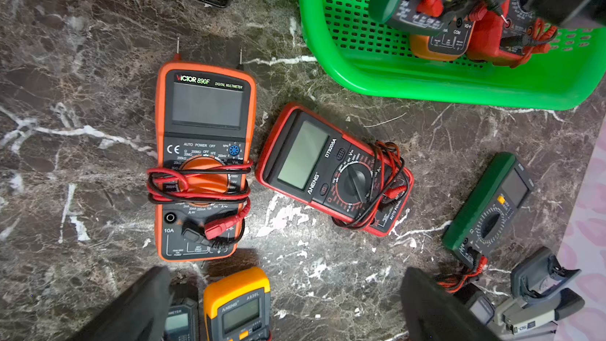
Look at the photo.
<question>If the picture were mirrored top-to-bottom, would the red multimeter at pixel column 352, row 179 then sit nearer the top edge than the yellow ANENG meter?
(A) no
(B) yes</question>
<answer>A</answer>
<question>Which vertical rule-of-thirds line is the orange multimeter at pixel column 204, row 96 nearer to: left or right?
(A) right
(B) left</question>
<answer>B</answer>
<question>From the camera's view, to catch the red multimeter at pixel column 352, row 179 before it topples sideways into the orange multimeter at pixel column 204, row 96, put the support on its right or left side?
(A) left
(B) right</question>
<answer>A</answer>
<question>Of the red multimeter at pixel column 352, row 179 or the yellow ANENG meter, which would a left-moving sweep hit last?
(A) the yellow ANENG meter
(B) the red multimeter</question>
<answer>A</answer>
